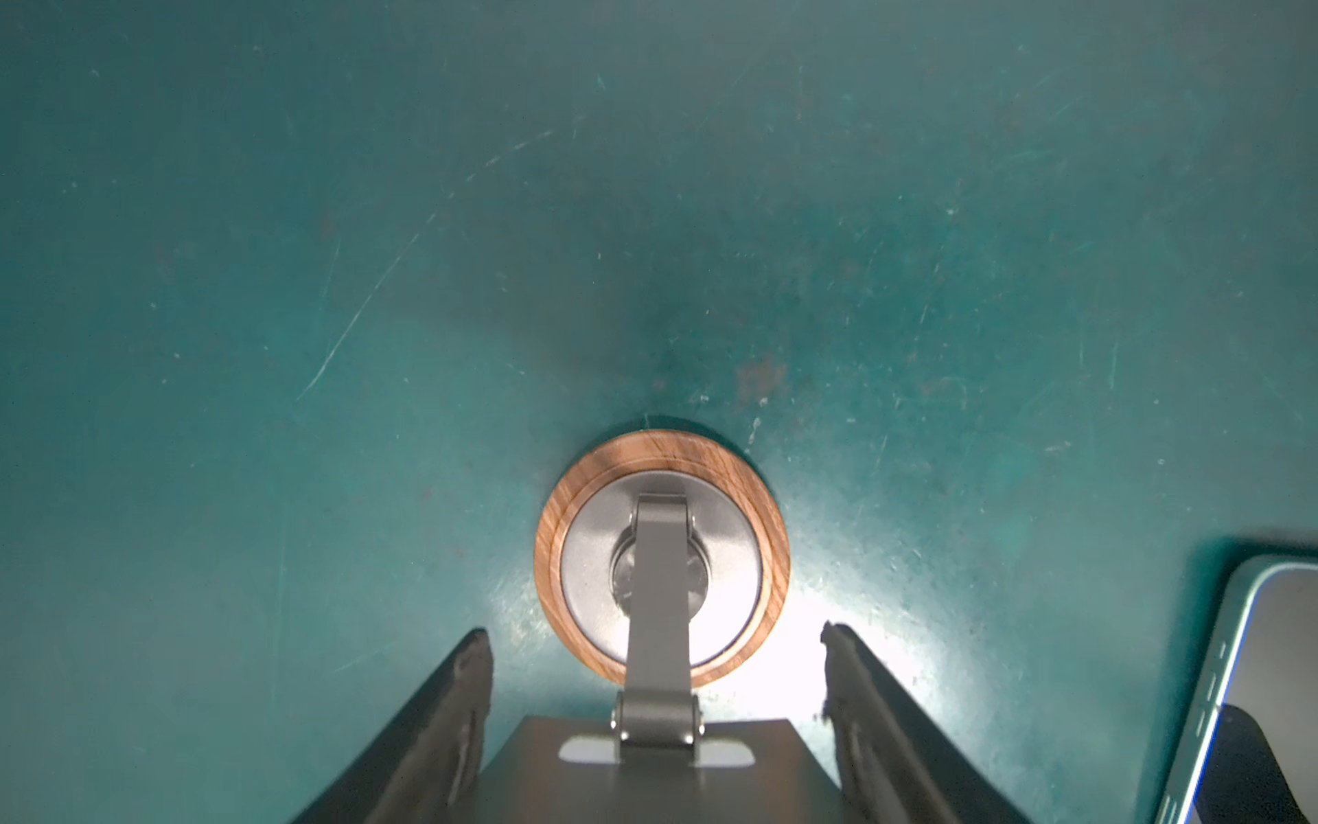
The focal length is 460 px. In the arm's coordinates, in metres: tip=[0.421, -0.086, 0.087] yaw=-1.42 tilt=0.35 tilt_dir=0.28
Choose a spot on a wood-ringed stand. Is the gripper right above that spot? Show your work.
Wood-ringed stand: pixel (594, 561)
Where the gripper would land: (648, 667)
Error right in the image ~ -0.022 m
Error up in the image ~ -0.011 m, after correcting for the viewing angle (in raw pixels, the point is above the landing spot)
Image right, in the arm's axes = (cos(yaw), sin(yaw)) = (cos(-1.42), sin(-1.42)) = (0.150, -0.989)
Image up, in the arm's axes = (-sin(yaw), cos(yaw)) = (0.989, 0.150)
Move = error right * image right + error up * image up = -0.022 * (0.150, -0.989) + (-0.011) * (0.989, 0.150) = (-0.014, 0.020) m
Goal = tip + move = (0.421, -0.086) + (-0.014, 0.020) = (0.407, -0.066) m
Distance to move = sqrt((-0.014)**2 + 0.020**2) = 0.024 m
Lined up (within 0.02 m)? 0.024 >= 0.02, so no
